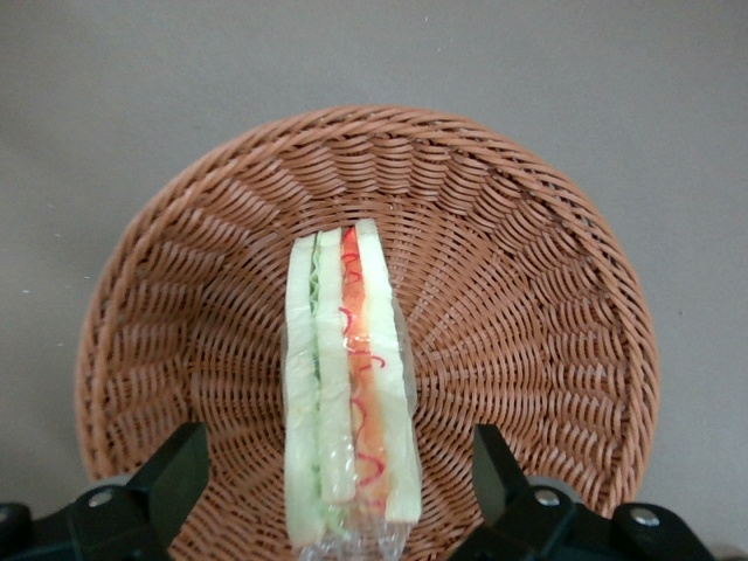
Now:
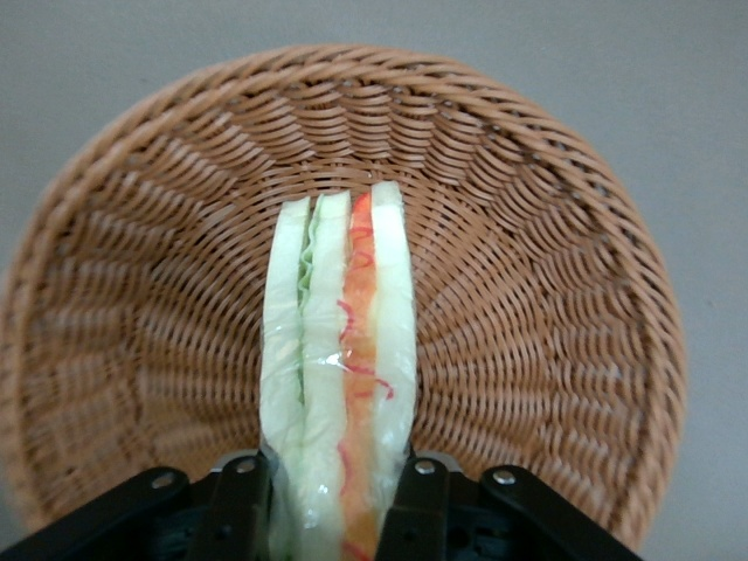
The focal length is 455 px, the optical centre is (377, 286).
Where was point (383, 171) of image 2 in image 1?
[403, 203]
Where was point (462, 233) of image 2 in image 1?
[470, 255]
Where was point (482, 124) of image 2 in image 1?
[487, 168]
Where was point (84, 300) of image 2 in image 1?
[152, 316]
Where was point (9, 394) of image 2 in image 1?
[92, 396]
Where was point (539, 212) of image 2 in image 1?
[534, 237]
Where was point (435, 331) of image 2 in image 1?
[448, 339]
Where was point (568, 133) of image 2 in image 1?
[558, 176]
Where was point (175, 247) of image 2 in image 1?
[225, 269]
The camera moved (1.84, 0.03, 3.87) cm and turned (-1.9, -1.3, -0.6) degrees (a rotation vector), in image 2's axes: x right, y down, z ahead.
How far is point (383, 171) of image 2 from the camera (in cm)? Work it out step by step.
In image 1: (403, 203)
Lens distortion: small
Without the rotation = (403, 203) rotated by (1.9, 1.3, 0.6) degrees = (415, 187)
Disparity in x = 415 - 383 = 32 px
Pixels from centre = 415 - 377 = 38 px
Depth = (focal length * move right - pixels from centre * move ahead) / disparity = (455 * 1.84 - 38 * 3.87) / 32 = (837.2 - 147.06) / 32 = 690.14 / 32 = 21.6 cm
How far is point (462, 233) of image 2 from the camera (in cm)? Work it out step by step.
In image 1: (470, 255)
Lens distortion: small
Without the rotation = (470, 255) rotated by (1.9, 1.3, 0.6) degrees = (481, 241)
Disparity in x = 481 - 462 = 19 px
Pixels from centre = 481 - 377 = 104 px
Depth = (focal length * move right - pixels from centre * move ahead) / disparity = (455 * 1.84 - 104 * 3.87) / 19 = (837.2 - 402.48) / 19 = 434.72 / 19 = 22.9 cm
